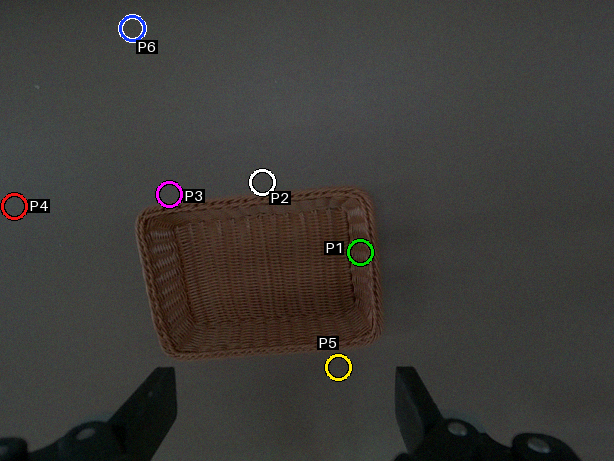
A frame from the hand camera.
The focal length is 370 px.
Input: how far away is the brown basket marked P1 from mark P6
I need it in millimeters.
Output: 463
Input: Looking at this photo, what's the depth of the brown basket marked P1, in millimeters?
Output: 563
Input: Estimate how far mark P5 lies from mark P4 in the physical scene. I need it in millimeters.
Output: 580
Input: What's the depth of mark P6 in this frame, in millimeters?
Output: 529
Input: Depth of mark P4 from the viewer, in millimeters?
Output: 582
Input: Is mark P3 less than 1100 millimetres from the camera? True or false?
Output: True
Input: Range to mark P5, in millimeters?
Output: 622
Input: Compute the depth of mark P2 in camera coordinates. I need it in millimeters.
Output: 568
